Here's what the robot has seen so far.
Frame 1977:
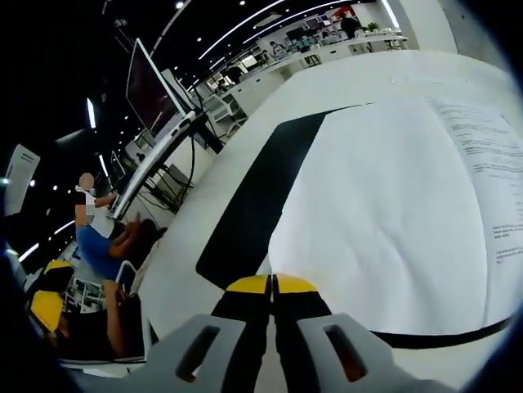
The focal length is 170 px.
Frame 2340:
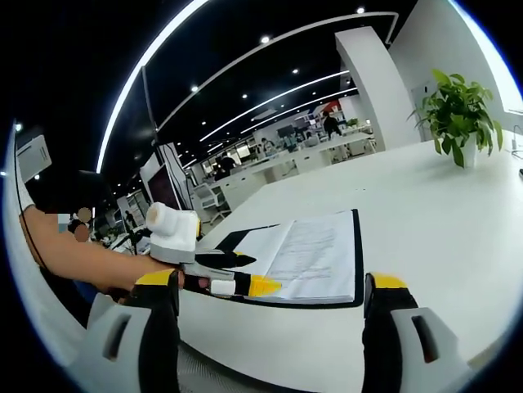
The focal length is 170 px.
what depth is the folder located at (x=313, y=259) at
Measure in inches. 13.0 inches.
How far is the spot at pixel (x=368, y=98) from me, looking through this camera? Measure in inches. 81.1 inches.
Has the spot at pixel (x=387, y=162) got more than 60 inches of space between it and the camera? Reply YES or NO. NO.
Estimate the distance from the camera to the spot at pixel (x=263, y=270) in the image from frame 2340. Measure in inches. 14.5 inches.
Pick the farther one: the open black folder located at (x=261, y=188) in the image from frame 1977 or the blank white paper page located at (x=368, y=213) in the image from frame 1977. The open black folder.
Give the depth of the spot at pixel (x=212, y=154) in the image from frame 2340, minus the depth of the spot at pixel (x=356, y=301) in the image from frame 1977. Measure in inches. 218.1 inches.
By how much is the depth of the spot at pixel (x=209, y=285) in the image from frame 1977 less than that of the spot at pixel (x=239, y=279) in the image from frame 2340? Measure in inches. 1.5 inches.
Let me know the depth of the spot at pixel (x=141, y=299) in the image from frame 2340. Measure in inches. 3.1 inches.
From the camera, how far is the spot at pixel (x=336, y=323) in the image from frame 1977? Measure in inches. 2.1 inches.
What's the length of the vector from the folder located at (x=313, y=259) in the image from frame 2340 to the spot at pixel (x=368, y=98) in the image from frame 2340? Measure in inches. 112.7 inches.
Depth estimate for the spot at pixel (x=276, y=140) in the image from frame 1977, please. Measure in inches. 11.9 inches.
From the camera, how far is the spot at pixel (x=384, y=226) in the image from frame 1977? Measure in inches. 4.3 inches.
